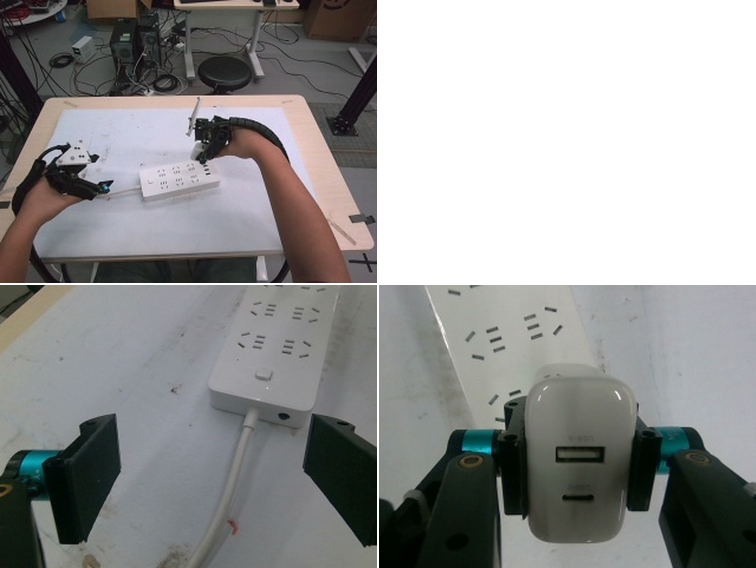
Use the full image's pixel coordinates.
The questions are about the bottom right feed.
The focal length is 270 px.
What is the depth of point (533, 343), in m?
0.172
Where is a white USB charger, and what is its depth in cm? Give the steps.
Position in the image: (579, 464)
Opposite edges: (528, 459), (629, 459)
Apparent size = 629 - 528 = 101 px
Actual size ≈ 3.3 cm
Distance from the camera = focal length * actual size / apparent size = 270 * 3.3 / 101 = 8.8 cm
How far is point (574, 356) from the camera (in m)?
0.174
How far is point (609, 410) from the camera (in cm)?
8.4
